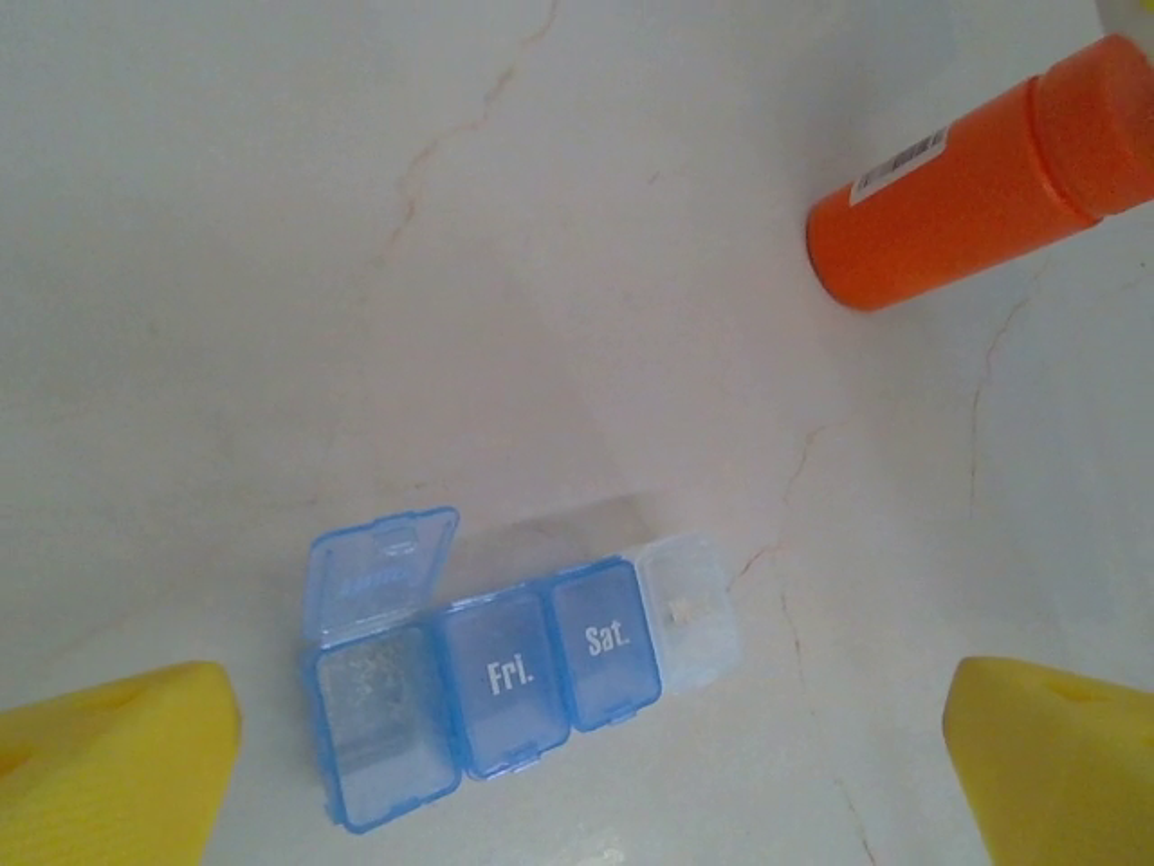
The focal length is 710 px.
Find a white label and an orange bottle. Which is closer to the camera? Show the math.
White label: at (931, 145), depth ≈ 24.6 cm
Orange bottle: at (1052, 157), depth ≈ 20.9 cm
Depths: 20.9 < 24.6
Closer: orange bottle
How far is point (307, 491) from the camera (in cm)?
17.2
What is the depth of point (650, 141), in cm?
25.5
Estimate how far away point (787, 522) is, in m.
0.25
